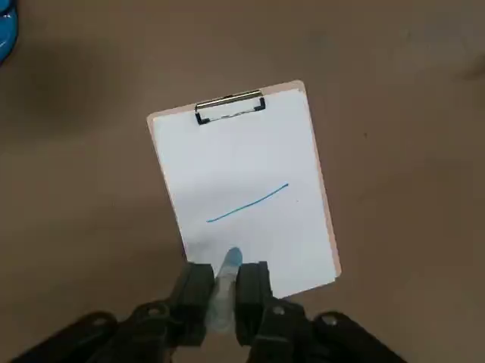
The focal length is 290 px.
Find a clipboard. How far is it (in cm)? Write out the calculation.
Location: (238, 154)
Edges: (175, 214), (322, 181)
Span in the image = √((322 − 175)² + (214 − 181)²) = 151 px
True span ≈ 21.9 cm
Depth = focal length × true span / span in the image = 290 × 21.9 / 151 = 42.1 cm
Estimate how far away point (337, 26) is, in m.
0.415
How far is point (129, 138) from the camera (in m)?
0.379
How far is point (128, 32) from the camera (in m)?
0.363
